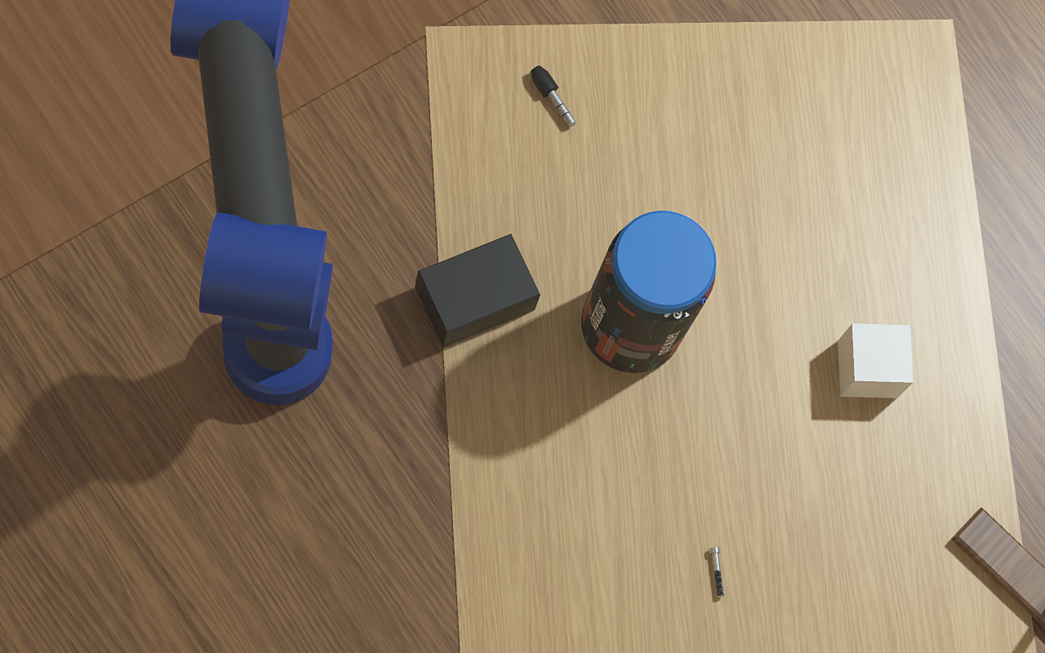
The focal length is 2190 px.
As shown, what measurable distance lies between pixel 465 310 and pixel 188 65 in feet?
3.811

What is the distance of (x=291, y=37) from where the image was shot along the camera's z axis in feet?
8.480

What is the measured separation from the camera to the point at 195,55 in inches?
50.44

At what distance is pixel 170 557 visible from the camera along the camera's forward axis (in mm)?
1460

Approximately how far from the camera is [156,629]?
1.445 m

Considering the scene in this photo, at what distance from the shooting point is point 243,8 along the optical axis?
1.262 meters

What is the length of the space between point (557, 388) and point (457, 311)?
0.092 meters

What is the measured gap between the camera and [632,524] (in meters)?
1.499

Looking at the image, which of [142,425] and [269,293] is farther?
[142,425]

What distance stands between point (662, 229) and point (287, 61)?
1.249 metres

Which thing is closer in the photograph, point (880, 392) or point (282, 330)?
point (282, 330)

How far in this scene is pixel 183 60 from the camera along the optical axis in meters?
2.562

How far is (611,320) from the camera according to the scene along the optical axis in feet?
4.755

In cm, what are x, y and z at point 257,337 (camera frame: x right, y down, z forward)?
(-16.7, 0.7, 138.0)

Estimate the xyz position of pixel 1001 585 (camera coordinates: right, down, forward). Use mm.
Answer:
(331, 179, 1510)

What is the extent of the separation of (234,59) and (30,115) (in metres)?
1.336

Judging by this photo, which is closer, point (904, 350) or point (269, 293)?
point (269, 293)
